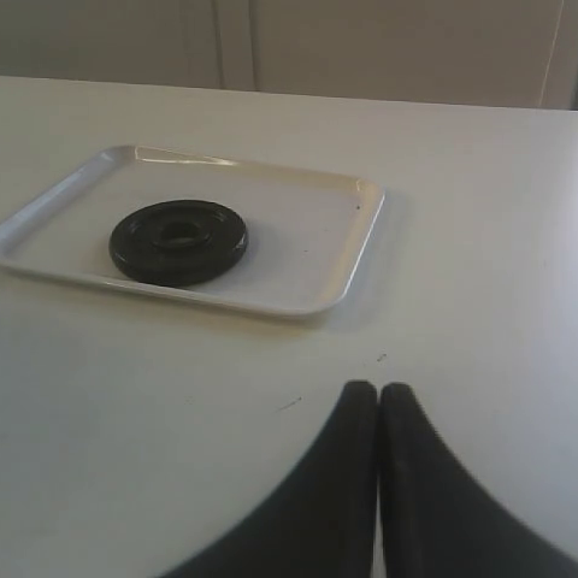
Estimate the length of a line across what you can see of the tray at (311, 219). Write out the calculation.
Real size ≈ 25.4 cm
Edge pixels: (30, 202), (362, 253)
Size in the image = √((362 − 30)² + (253 − 202)²) = 336 px
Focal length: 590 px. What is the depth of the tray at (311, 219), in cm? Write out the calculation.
Depth = focal length × real size ÷ size in the image = 590 × 25.4 ÷ 336 = 44.6 cm
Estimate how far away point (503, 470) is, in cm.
28.5
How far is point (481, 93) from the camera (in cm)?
103.3
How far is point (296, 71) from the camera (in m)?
1.051
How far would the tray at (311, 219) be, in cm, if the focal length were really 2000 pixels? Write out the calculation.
Depth = focal length × real size ÷ size in the image = 2000 × 25.4 ÷ 336 = 151.2 cm
